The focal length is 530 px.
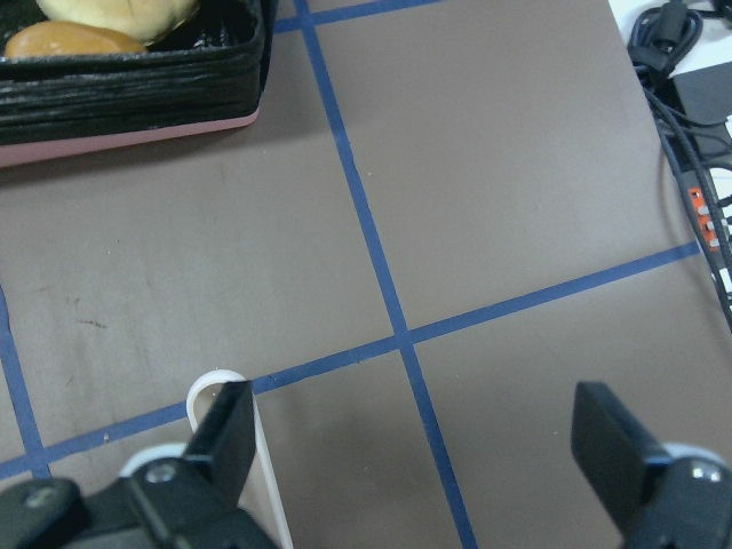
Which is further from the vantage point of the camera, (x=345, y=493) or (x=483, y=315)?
(x=483, y=315)

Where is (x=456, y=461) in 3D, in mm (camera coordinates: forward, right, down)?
(347, 56, 123)

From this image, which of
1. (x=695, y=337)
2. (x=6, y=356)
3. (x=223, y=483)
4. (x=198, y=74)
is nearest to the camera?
(x=223, y=483)

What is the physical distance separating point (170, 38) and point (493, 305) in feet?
0.96

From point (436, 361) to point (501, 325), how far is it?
0.05 meters

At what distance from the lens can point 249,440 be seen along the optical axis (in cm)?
13.5

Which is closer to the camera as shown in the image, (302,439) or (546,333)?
(302,439)

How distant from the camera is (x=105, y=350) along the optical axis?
12.84 inches

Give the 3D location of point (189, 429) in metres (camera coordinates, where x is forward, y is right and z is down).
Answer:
(0.329, -0.113, 0.097)

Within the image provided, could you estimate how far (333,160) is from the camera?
37.9cm

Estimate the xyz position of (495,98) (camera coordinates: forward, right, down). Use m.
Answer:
(0.409, 0.097, -0.135)

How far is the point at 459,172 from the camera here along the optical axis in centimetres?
39.0

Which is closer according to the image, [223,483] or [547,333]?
[223,483]

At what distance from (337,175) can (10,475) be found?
275mm

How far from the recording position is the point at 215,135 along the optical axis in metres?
0.37

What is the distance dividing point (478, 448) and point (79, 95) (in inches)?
12.44

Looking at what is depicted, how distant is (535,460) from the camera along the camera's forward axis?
354 millimetres

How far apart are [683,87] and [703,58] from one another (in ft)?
0.12

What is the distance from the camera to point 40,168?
352 millimetres

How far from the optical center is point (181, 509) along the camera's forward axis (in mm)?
87

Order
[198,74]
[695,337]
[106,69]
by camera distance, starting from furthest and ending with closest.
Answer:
1. [695,337]
2. [198,74]
3. [106,69]

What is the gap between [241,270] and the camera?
349 millimetres
